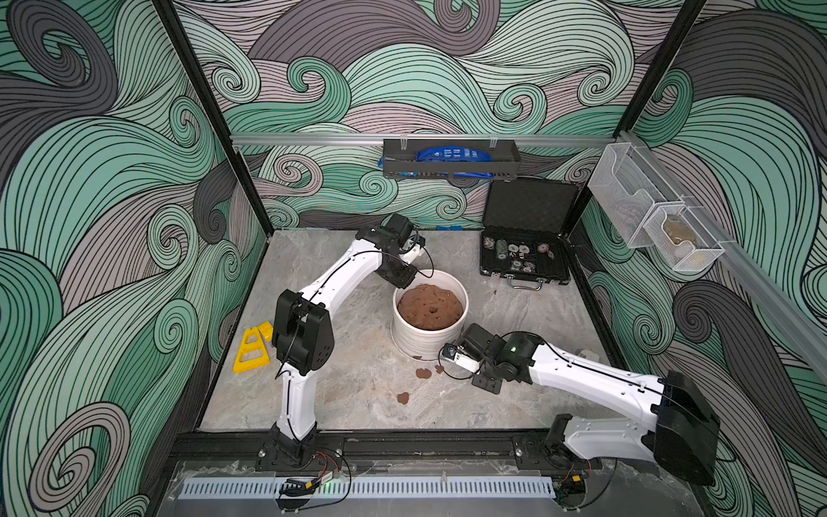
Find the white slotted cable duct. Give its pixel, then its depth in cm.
(272, 487), 70.6 cm
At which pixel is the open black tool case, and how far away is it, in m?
(522, 242), 1.185 m
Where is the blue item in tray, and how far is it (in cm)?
(439, 154), 94.4 cm
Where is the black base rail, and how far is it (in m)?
(469, 448), 0.765 m
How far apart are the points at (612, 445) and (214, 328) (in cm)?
100.5
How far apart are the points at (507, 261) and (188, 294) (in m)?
0.973
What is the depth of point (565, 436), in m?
0.629
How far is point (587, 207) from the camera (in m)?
1.149
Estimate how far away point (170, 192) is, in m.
0.754
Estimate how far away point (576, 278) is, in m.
1.111
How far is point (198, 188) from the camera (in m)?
0.854
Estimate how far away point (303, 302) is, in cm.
52.7
